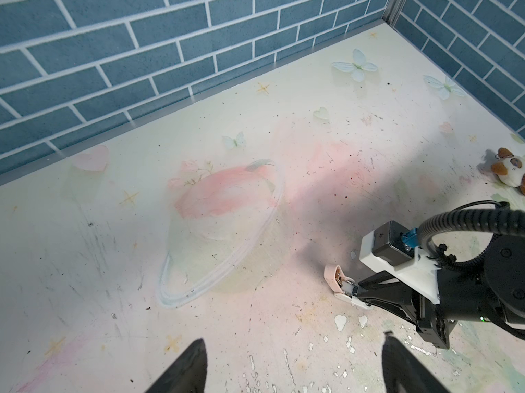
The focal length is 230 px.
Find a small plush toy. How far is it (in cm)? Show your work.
Location: (515, 169)
Edges: (511, 186), (521, 158)
Apparent size = √((521 - 511)² + (186 - 158)²) = 30 px
Actual size ≈ 6.1 cm
Distance = focal length × actual size / apparent size = 230 × 6.1 / 30 = 46.8 cm
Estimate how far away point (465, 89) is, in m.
0.66
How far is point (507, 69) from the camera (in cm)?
57.1
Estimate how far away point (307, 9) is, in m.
0.51
